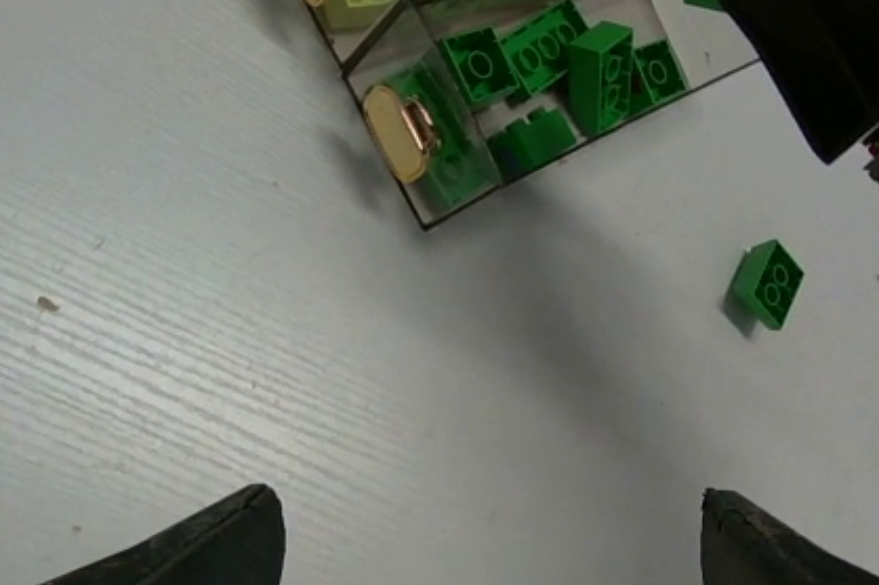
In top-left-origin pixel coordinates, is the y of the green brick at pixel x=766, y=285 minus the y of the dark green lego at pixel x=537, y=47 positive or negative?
positive
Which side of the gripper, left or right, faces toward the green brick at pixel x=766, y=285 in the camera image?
right
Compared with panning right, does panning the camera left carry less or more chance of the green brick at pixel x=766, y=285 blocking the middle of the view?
less
